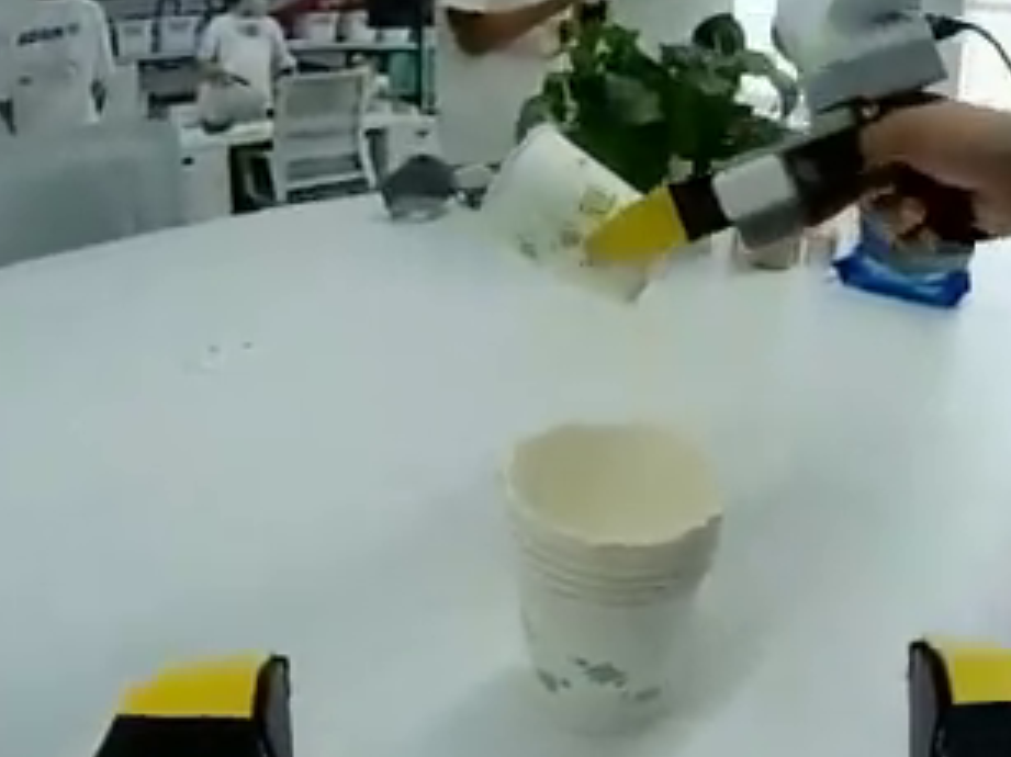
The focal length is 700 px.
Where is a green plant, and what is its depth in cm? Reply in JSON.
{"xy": [656, 120], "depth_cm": 79.1}
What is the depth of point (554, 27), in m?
1.585
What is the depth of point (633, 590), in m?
0.201
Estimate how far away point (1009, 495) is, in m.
0.401
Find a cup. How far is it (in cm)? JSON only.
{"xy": [614, 505], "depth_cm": 25.2}
